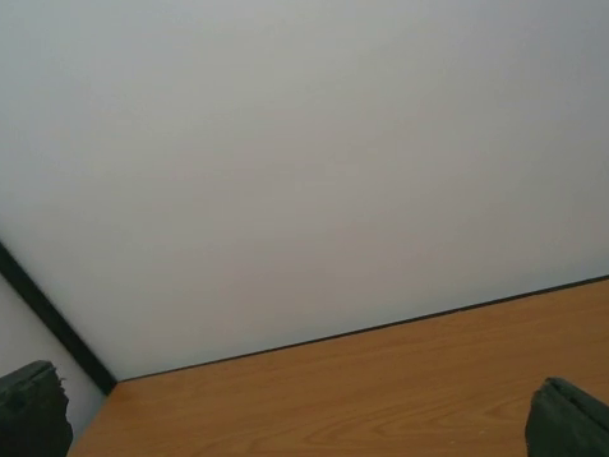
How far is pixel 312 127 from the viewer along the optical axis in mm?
691

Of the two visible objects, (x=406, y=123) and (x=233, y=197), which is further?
(x=233, y=197)

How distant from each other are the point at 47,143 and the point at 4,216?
0.21 metres

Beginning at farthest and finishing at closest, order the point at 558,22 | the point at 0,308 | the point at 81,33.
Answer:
the point at 0,308 > the point at 81,33 > the point at 558,22

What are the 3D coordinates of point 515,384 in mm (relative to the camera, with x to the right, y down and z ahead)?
(251, 186, 600)

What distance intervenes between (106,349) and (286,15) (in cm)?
79.2

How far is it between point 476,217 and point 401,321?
224 millimetres

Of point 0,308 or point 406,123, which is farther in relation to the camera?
point 0,308

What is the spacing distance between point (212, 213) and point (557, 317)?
520 mm

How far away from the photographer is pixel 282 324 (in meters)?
0.90

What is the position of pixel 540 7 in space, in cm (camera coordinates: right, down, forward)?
(26.4, -24.8, 55.5)

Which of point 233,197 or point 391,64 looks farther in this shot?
point 233,197

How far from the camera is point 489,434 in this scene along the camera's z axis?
1.839 feet

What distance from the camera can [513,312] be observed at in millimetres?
699

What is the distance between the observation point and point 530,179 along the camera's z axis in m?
0.66

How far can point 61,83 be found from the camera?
0.74 metres

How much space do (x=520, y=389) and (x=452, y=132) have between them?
1.070 ft

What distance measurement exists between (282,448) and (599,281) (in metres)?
0.48

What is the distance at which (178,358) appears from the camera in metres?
1.02

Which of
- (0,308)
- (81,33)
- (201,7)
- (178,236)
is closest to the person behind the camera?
(201,7)

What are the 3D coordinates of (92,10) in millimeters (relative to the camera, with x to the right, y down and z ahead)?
(-289, -297, 666)

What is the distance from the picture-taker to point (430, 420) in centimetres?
61.2

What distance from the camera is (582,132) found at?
24.22 inches
